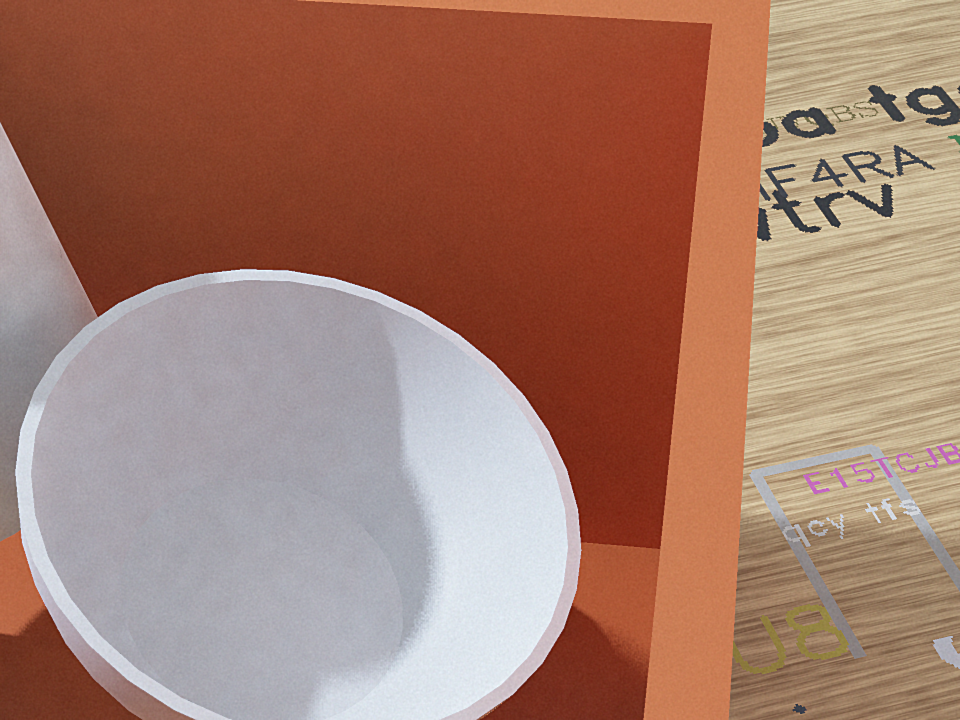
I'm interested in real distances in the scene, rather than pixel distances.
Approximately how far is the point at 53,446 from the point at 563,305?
5.75 inches

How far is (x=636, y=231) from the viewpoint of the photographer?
0.510 metres

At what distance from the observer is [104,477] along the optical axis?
17.98 inches

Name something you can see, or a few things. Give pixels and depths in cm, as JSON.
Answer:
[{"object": "bowl", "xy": [293, 507], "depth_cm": 48.0}]

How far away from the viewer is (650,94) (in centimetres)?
48.4

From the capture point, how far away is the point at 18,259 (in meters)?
0.454

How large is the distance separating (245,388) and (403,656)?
0.233 ft

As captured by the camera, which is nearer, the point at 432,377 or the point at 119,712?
the point at 432,377

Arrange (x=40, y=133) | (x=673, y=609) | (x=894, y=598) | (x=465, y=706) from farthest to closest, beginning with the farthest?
1. (x=894, y=598)
2. (x=40, y=133)
3. (x=465, y=706)
4. (x=673, y=609)

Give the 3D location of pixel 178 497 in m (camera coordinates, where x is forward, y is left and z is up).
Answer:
(0.472, 0.068, -0.031)

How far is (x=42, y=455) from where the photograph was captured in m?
0.430

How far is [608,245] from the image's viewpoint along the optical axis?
513 mm

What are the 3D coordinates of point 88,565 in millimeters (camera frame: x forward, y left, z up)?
(446, 83, -44)

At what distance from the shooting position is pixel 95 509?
0.453 m

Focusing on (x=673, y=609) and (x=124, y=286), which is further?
(x=124, y=286)

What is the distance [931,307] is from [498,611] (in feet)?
0.850

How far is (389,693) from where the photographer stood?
1.486ft
